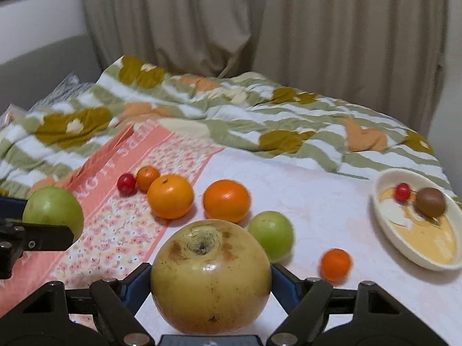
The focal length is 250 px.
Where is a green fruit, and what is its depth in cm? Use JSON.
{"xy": [272, 228], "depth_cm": 24.3}
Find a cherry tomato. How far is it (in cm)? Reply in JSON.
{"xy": [126, 184], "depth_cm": 34.1}
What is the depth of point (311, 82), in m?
1.227
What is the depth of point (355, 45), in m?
0.959
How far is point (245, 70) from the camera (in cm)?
129.9
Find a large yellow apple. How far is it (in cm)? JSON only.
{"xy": [210, 280], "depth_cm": 10.6}
